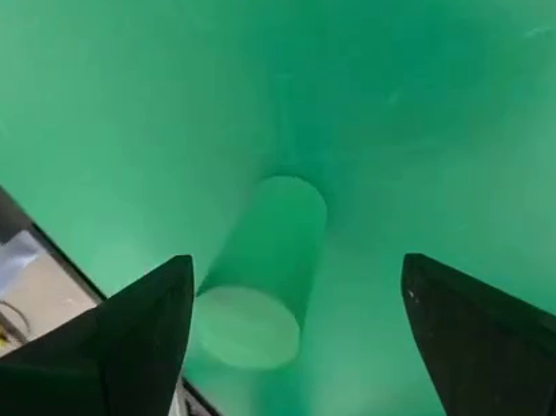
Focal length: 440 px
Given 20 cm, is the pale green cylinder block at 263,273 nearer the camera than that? Yes.
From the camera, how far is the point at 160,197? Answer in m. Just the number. 0.175
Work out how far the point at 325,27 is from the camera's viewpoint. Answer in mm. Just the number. 129
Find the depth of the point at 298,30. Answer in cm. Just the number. 13.1
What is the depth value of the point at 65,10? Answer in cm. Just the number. 14.2
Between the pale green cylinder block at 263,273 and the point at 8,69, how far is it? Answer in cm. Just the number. 12.8
